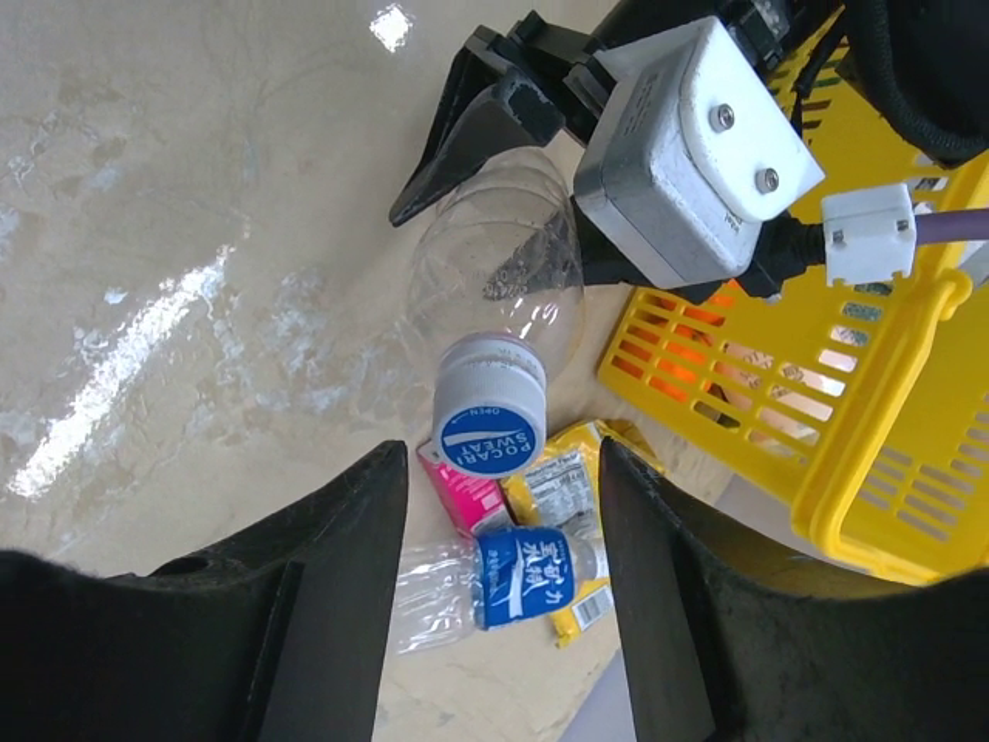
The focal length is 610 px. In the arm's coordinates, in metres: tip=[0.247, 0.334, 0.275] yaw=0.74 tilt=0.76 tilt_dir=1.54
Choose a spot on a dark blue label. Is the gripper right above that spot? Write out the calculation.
Dark blue label: pixel (533, 577)
Going straight down, the gripper lands at: (500, 453)
Error right in the picture ≈ 0.145 m
Error up in the picture ≈ -0.221 m
Picture right, in the arm's axes = (cos(yaw), sin(yaw)) = (cos(0.74), sin(0.74)) = (0.738, 0.674)
Picture up, in the arm's axes = (-sin(yaw), cos(yaw)) = (-0.674, 0.738)
Move = error right · picture right + error up · picture up = 0.145 · (0.738, 0.674) + (-0.221) · (-0.674, 0.738) = (0.256, -0.065) m
Target = tip + move = (0.247, 0.334) + (0.256, -0.065) = (0.503, 0.269) m
Length of the move = √(0.256² + (-0.065)²) = 0.264 m
Lined up (within 0.02 m)? 0.264 ≥ 0.02, so no
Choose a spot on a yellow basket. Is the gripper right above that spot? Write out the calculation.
Yellow basket: pixel (866, 466)
Going straight down, the gripper lands at: (500, 453)
Error right in the picture ≈ 0.234 m
Error up in the picture ≈ -0.082 m
Picture right, in the arm's axes = (cos(yaw), sin(yaw)) = (cos(0.74), sin(0.74)) = (0.738, 0.674)
Picture up, in the arm's axes = (-sin(yaw), cos(yaw)) = (-0.674, 0.738)
Move = error right · picture right + error up · picture up = 0.234 · (0.738, 0.674) + (-0.082) · (-0.674, 0.738) = (0.228, 0.097) m
Target = tip + move = (0.247, 0.334) + (0.228, 0.097) = (0.475, 0.431) m
Length of the move = √(0.228² + 0.097²) = 0.248 m
Lined up (within 0.02 m)? 0.248 ≥ 0.02, so no
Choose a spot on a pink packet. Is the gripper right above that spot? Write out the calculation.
Pink packet: pixel (461, 492)
Going straight down, the gripper lands at: (500, 453)
Error right in the picture ≈ 0.114 m (measured parallel to the ground, though from here the point appears left of the landing spot)
Error up in the picture ≈ -0.163 m
Picture right, in the arm's axes = (cos(yaw), sin(yaw)) = (cos(0.74), sin(0.74)) = (0.738, 0.674)
Picture up, in the arm's axes = (-sin(yaw), cos(yaw)) = (-0.674, 0.738)
Move = error right · picture right + error up · picture up = 0.114 · (0.738, 0.674) + (-0.163) · (-0.674, 0.738) = (0.194, -0.043) m
Target = tip + move = (0.247, 0.334) + (0.194, -0.043) = (0.441, 0.291) m
Length of the move = √(0.194² + (-0.043)²) = 0.199 m
Lined up (within 0.02 m)? 0.199 ≥ 0.02, so no
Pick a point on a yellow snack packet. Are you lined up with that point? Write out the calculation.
Yellow snack packet: pixel (564, 472)
Going straight down, the gripper lands at: (500, 453)
Error right in the picture ≈ 0.208 m
Error up in the picture ≈ -0.175 m
Picture right, in the arm's axes = (cos(yaw), sin(yaw)) = (cos(0.74), sin(0.74)) = (0.738, 0.674)
Picture up, in the arm's axes = (-sin(yaw), cos(yaw)) = (-0.674, 0.738)
Move = error right · picture right + error up · picture up = 0.208 · (0.738, 0.674) + (-0.175) · (-0.674, 0.738) = (0.271, 0.011) m
Target = tip + move = (0.247, 0.334) + (0.271, 0.011) = (0.518, 0.345) m
Length of the move = √(0.271² + 0.011²) = 0.271 m
Lined up (within 0.02 m)? 0.271 ≥ 0.02, so no
